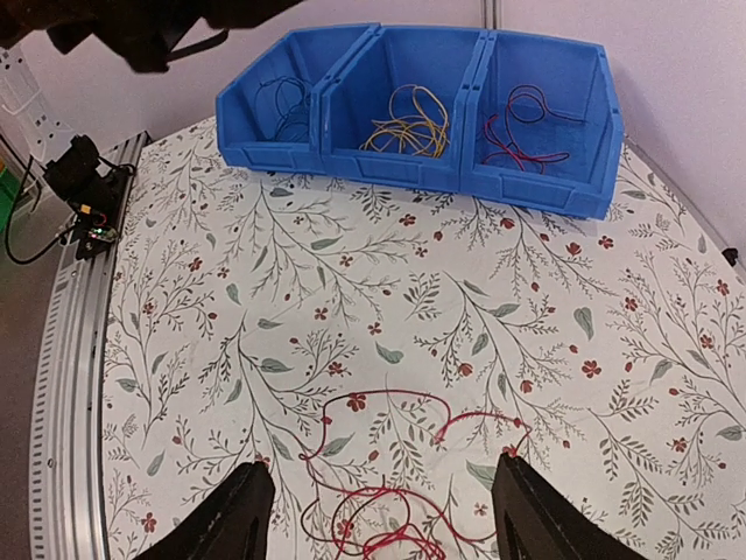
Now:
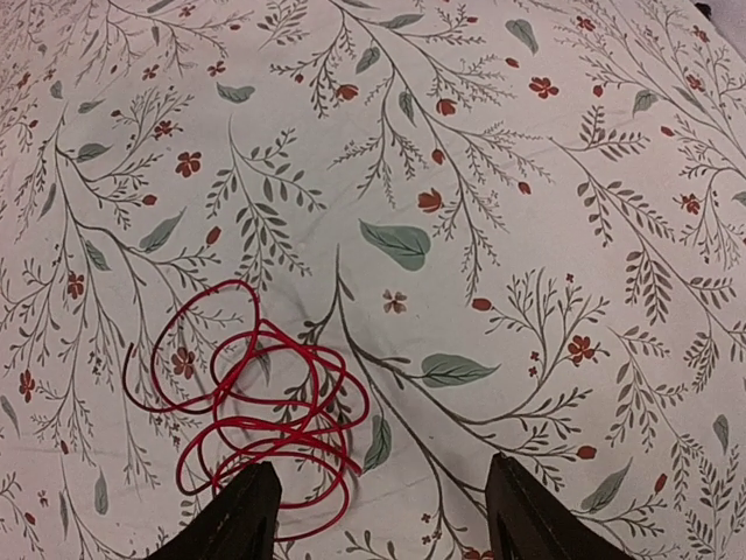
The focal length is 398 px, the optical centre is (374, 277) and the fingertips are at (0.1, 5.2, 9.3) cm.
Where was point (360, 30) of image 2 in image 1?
[476, 316]
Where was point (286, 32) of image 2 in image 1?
[424, 307]
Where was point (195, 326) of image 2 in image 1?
[356, 508]
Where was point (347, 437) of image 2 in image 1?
out of view
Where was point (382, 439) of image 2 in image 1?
out of view
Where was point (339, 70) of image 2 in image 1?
[461, 350]
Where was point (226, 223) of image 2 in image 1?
[383, 449]
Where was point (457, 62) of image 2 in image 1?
[537, 349]
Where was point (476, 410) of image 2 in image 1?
out of view
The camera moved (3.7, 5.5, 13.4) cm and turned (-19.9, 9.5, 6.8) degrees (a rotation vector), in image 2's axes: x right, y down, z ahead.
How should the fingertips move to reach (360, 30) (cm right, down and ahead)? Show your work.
Same point in image 1: (476, 316)
Lens distortion: too large to triangulate
Depth ≈ 20.8 cm
Right of the camera ≈ -0.8 cm
Down from the camera ≈ -14.8 cm
Offset = (right, down, depth) − fingertips = (-0.8, -14.8, 20.8) − (0.1, 5.2, 9.3) = (-0.9, -20.0, 11.5) cm
Between the fingers? no
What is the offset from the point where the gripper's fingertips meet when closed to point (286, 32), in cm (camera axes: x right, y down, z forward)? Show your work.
Same point in image 1: (424, 307)
Lens distortion: too large to triangulate
Depth ≈ 21.2 cm
Right of the camera ≈ -5.5 cm
Down from the camera ≈ -15.3 cm
Offset = (right, down, depth) − fingertips = (-5.5, -15.3, 21.2) − (0.1, 5.2, 9.3) = (-5.6, -20.5, 11.9) cm
Between the fingers? no
